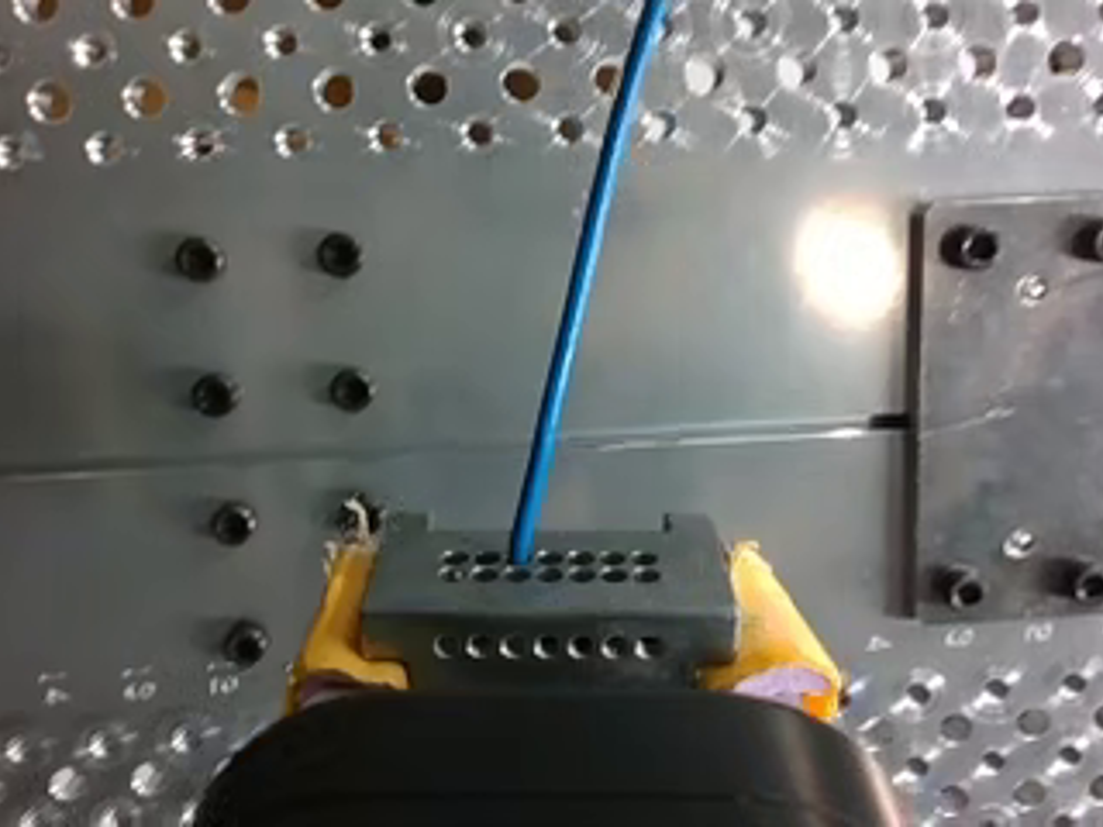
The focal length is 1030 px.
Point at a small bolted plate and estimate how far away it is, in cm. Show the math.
Location: (1021, 325)
Endpoints: (1025, 198), (1025, 615)
Size in pixels = 615 - 198 = 417 px
Physical size ~ 9.8 cm
Distance from the camera = focal length * physical size / size in pixels = 1030 * 9.8 / 417 = 24.2 cm
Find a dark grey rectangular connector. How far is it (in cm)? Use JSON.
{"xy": [611, 615], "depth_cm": 11.1}
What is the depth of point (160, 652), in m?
0.248
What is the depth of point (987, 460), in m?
0.242
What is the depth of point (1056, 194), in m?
0.234
